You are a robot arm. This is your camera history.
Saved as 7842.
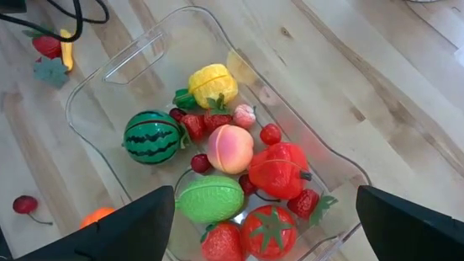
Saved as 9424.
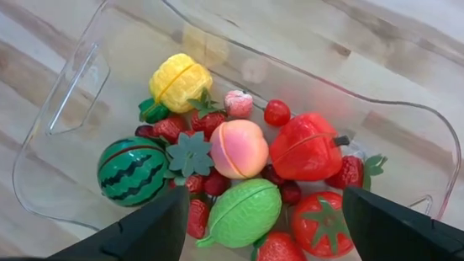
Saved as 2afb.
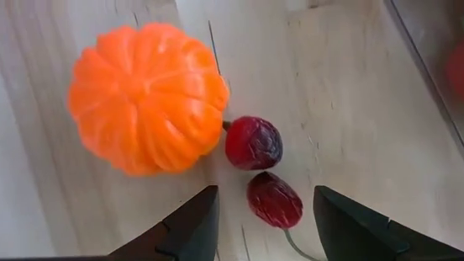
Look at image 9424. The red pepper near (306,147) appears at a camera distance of 8.6 inches.
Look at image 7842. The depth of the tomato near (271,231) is 10.3 inches.
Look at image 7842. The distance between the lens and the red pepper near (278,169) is 10.6 inches.
